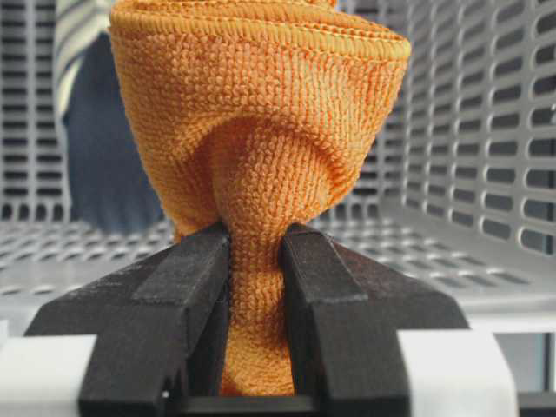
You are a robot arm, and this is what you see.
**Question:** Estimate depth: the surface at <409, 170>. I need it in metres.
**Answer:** 0.424 metres.

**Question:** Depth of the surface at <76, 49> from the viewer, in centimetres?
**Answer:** 33.2 centimetres.

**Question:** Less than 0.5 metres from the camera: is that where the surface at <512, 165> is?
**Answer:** Yes.

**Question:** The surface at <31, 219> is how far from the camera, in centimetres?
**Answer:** 43.8 centimetres.

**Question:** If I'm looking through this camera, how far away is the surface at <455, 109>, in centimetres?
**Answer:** 36.5 centimetres.

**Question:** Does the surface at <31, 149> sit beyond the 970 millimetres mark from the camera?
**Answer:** No.

